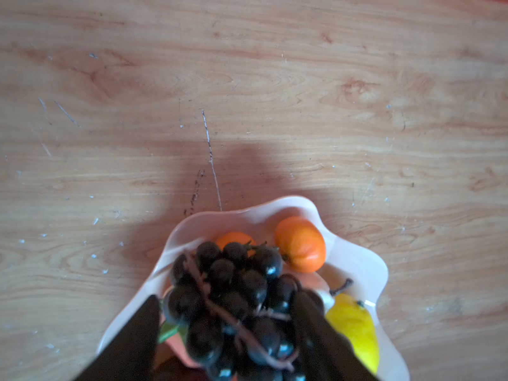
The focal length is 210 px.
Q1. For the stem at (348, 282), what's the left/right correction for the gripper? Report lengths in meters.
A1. 0.120m right

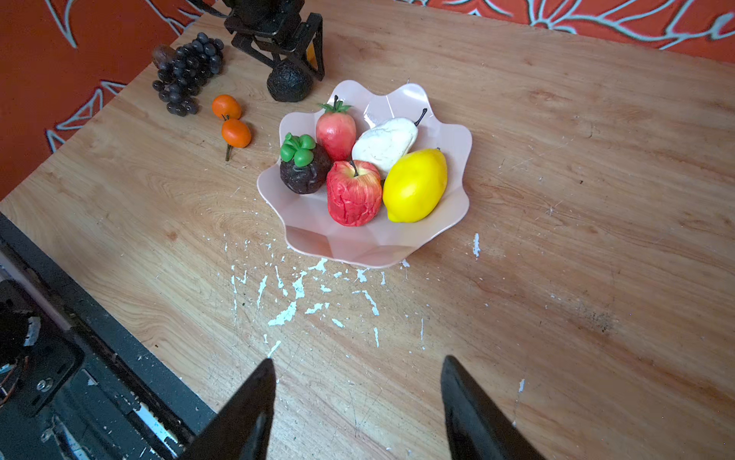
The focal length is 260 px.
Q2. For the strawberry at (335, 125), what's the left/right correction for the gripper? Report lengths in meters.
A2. 0.024m left

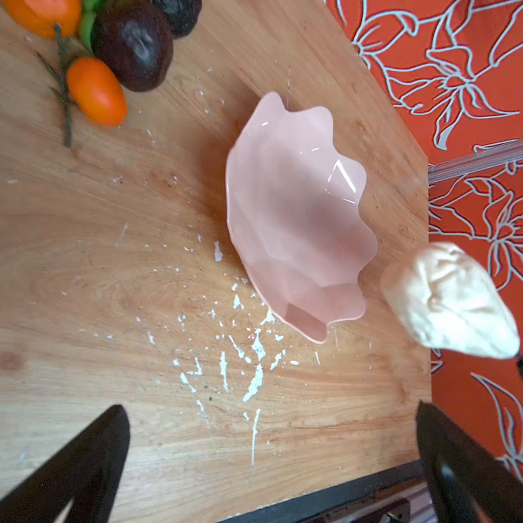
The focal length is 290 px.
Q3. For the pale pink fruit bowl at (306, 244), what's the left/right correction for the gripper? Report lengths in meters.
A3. 0.052m right

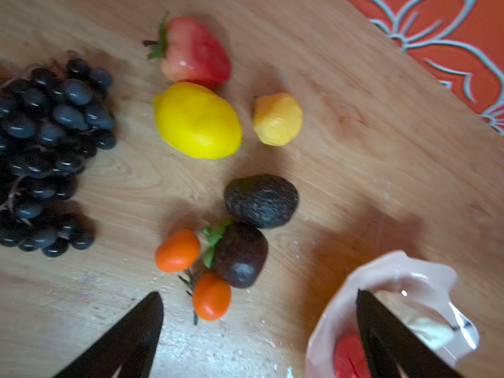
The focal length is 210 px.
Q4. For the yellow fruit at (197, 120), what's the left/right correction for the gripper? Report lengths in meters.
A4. 0.052m left

